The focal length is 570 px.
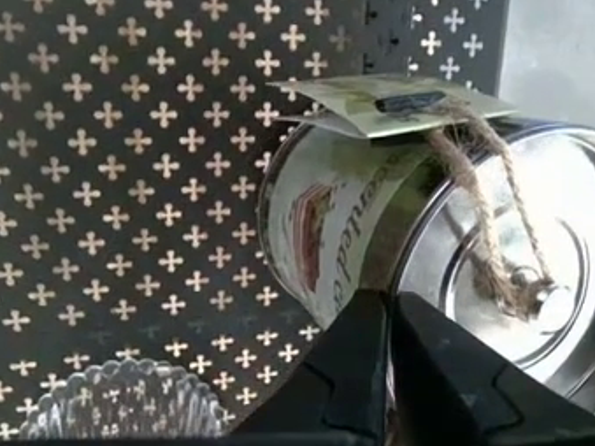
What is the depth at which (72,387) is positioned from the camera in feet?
0.668

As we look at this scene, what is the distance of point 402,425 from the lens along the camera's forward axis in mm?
89

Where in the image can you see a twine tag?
(487, 243)

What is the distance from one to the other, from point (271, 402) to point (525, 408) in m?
0.028

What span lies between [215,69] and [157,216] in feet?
0.175

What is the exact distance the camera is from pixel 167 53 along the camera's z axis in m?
0.182

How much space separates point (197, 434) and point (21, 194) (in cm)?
10.4

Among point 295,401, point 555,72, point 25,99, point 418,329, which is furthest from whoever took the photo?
point 555,72

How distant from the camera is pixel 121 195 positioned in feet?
0.632

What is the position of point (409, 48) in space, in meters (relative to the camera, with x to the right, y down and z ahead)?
(0.040, -0.061, 0.196)

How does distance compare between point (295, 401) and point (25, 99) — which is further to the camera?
point (25, 99)

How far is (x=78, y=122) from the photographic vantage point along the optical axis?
18.3 centimetres

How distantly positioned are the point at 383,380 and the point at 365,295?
0.030 metres

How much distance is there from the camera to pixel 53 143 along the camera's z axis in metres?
0.183

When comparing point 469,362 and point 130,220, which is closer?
point 469,362

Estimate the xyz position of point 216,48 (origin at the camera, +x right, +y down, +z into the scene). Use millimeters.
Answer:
(-26, -56, 185)

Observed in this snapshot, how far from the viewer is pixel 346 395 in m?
0.065

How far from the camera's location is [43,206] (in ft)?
0.618
